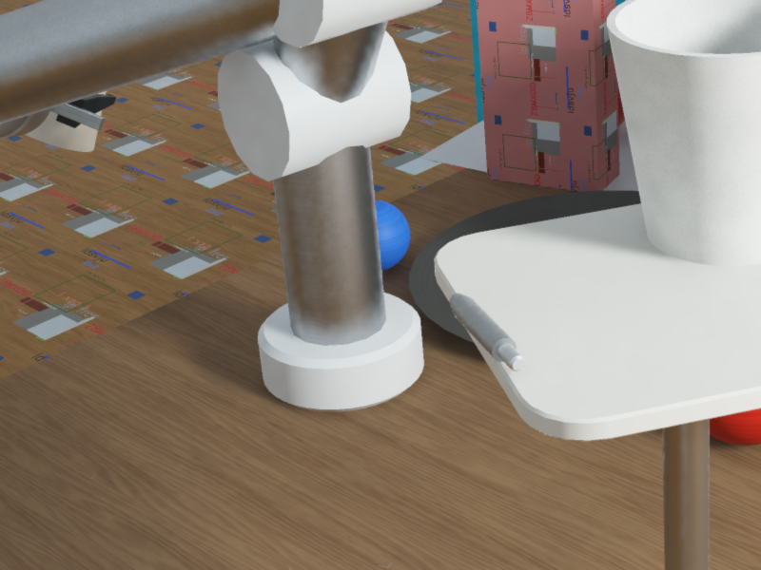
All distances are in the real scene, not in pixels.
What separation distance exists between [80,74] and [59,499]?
232mm

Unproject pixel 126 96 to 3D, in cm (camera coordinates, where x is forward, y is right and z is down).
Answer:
(387.0, -57.6, -42.9)

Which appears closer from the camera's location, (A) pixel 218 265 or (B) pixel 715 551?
(B) pixel 715 551

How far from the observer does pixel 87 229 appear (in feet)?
10.54

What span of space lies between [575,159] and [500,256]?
0.62m

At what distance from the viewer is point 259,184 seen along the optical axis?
3.34 m

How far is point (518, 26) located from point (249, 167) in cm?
32.7

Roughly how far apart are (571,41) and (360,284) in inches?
12.16

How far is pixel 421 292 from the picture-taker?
1.08 meters

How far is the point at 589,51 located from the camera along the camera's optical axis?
118.6 centimetres

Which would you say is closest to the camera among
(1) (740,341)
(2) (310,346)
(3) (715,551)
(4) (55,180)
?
(1) (740,341)

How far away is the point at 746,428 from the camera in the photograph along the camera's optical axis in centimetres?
89.3

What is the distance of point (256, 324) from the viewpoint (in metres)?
1.10

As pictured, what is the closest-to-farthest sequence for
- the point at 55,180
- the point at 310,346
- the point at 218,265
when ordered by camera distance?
the point at 310,346
the point at 218,265
the point at 55,180

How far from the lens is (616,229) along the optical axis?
633 millimetres

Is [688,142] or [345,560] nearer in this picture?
[688,142]

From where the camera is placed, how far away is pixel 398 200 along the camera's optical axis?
4.120 feet

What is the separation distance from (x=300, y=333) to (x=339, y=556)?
0.579 feet

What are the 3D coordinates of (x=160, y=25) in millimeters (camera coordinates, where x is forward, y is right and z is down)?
(889, -115, -136)

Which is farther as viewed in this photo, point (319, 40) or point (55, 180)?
point (55, 180)

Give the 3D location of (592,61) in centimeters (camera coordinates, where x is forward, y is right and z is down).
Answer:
(118.8, 14.8, -15.6)

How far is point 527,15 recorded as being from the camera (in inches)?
47.19

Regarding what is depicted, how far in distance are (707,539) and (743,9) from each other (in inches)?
7.70
